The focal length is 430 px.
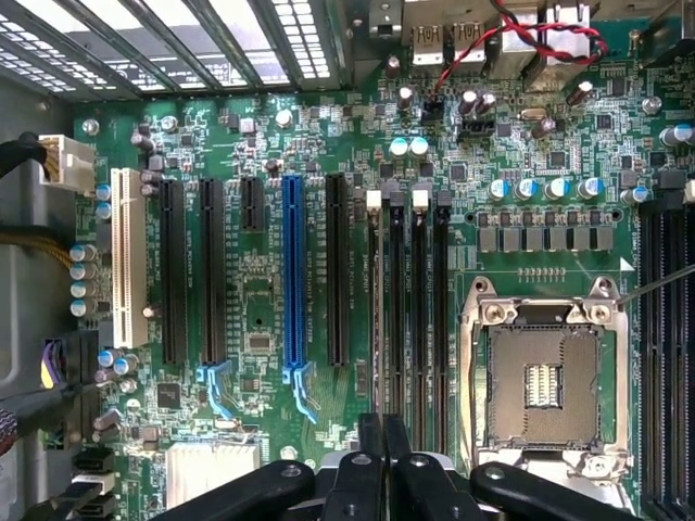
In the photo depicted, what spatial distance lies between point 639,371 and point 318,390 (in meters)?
0.151

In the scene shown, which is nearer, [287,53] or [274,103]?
[287,53]

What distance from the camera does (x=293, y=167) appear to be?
8.25 inches

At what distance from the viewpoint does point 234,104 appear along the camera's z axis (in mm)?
212

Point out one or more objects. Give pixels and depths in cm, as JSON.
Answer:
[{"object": "green motherboard", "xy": [261, 326], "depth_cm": 21.2}]

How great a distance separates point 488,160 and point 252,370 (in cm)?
15.3

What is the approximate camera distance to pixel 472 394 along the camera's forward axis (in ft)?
0.664

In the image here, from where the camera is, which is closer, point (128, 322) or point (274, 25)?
point (274, 25)

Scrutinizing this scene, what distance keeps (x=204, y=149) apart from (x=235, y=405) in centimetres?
12.9

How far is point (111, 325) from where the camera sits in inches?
8.45

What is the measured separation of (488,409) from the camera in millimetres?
202

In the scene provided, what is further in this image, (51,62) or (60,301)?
(60,301)

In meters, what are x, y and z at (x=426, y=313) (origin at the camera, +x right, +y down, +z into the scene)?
(0.038, 0.023, 0.203)

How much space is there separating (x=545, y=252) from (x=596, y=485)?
0.108m

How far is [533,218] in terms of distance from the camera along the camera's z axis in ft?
0.656

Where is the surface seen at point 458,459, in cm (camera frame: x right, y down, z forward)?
(5.4, 9.3, 20.3)

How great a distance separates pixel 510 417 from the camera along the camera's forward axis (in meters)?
0.200

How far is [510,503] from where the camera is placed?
0.277 feet
